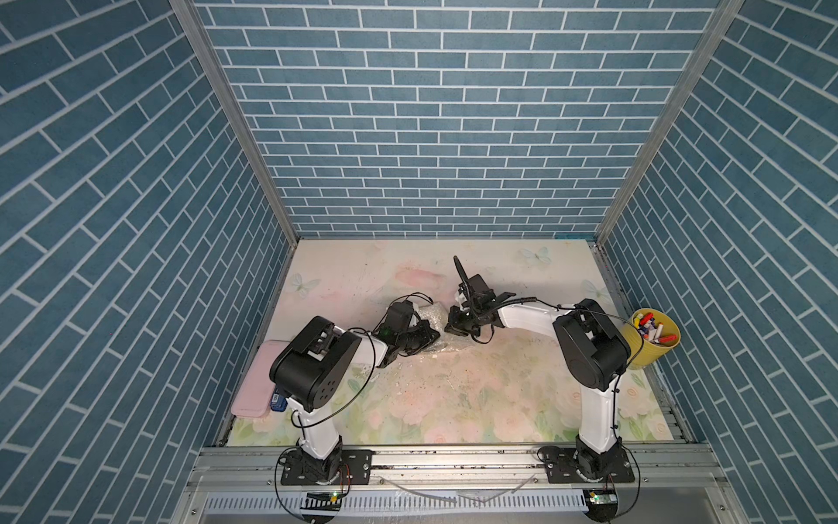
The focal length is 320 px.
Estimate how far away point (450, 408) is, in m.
0.843
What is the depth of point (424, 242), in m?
1.243
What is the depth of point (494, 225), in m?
1.223
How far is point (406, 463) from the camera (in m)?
0.769
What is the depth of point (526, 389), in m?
0.878
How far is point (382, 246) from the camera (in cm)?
121.3
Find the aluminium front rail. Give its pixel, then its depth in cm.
(214, 467), 76.1 cm
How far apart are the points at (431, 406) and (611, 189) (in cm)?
92.3
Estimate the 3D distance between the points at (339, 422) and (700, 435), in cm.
91.3
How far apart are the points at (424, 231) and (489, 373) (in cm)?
59.5
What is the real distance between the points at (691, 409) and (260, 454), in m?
1.099
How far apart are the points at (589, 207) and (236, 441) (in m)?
1.288
